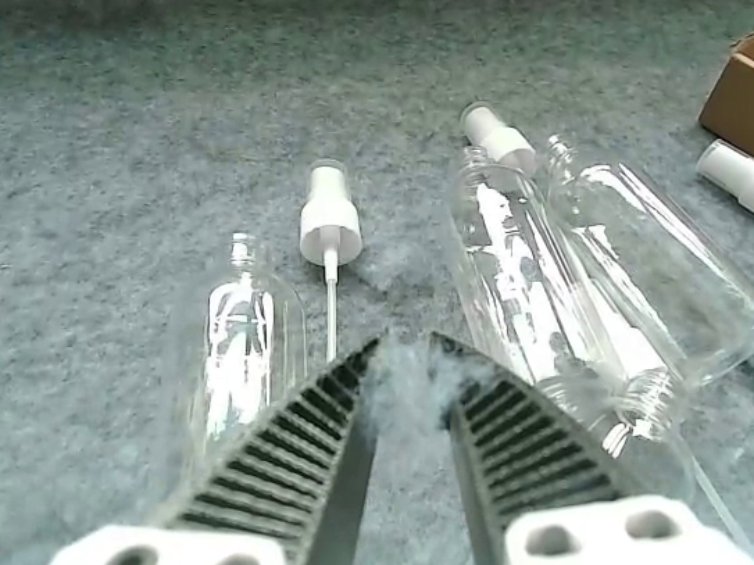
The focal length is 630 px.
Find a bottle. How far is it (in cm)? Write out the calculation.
Location: (238, 325)
Edge pixels: (174, 359), (304, 349)
Span in pixels = √((304 - 174)² + (359 - 349)²) = 130 px
Actual span ≈ 4.2 cm
Distance from the camera = focal length · actual span / span in pixels = 630 · 4.2 / 130 = 20.4 cm
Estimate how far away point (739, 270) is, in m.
0.26
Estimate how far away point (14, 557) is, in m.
0.17
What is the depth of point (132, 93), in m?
0.29
